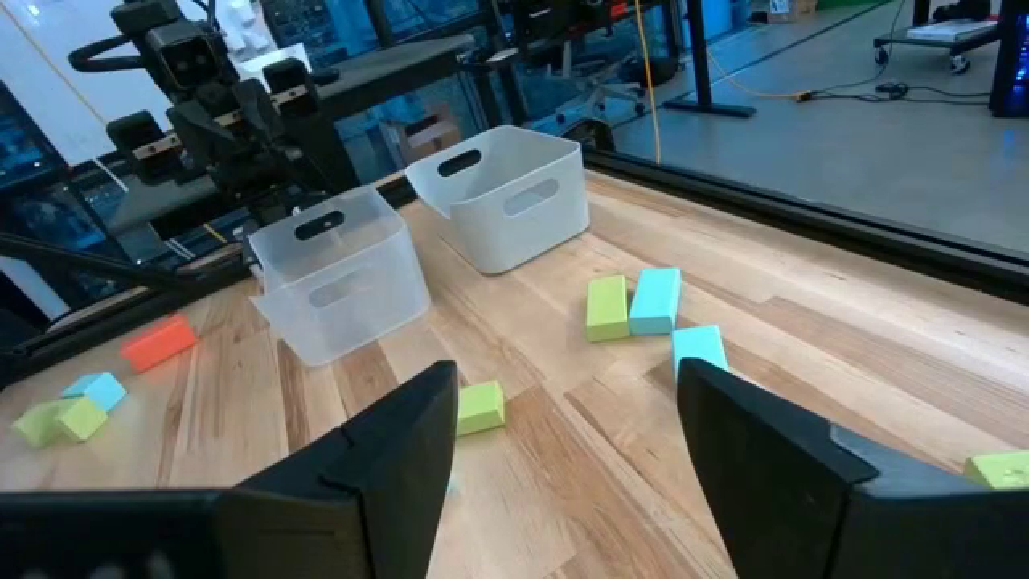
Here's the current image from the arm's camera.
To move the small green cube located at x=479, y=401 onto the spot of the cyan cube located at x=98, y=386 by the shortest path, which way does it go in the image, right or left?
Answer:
left
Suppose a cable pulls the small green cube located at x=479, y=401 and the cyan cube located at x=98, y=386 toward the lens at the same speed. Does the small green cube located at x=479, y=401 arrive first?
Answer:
yes
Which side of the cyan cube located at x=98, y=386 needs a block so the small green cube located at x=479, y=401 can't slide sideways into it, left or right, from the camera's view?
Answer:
right
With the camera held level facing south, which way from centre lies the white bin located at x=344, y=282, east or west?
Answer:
east
